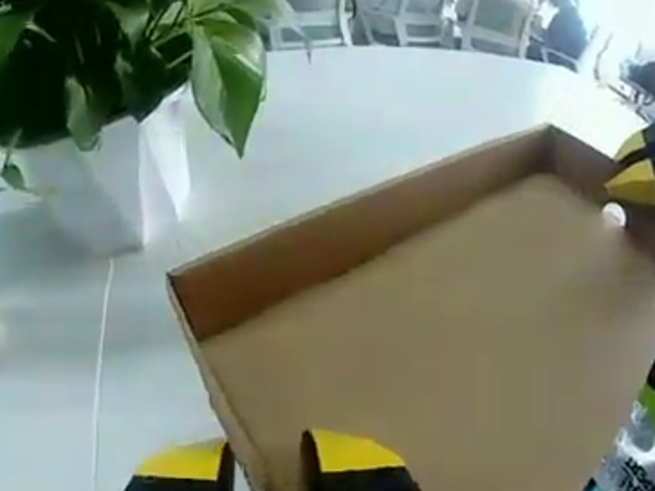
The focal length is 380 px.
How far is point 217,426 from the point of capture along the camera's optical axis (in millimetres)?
198

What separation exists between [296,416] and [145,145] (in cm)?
20.8

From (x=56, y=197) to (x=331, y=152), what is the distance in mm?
287

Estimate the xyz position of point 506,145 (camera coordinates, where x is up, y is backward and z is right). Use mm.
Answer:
(66, -229, 121)

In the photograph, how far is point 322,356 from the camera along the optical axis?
0.515 ft

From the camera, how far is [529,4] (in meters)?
2.022

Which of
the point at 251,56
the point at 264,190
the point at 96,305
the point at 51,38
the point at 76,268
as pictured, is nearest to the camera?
the point at 51,38

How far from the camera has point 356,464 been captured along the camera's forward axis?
8.8cm

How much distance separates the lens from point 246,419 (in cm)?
13.5

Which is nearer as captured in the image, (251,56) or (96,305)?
(251,56)

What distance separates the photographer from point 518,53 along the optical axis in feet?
7.546

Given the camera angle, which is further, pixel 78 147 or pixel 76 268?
pixel 76 268

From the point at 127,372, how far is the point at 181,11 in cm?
25.9

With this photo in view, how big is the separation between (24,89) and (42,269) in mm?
191

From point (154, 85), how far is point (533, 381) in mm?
266

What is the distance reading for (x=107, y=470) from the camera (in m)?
0.167

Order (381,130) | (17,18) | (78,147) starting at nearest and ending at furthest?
(17,18) < (78,147) < (381,130)

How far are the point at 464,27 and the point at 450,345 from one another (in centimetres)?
287.9

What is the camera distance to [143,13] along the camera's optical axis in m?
0.173

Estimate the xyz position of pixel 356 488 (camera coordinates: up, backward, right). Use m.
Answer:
(-0.056, -0.077, 0.009)

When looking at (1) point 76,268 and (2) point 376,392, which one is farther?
(1) point 76,268

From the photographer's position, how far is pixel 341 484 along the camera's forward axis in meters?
0.079

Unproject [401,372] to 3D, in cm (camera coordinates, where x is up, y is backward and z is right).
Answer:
(-5.2, -15.2, 3.2)
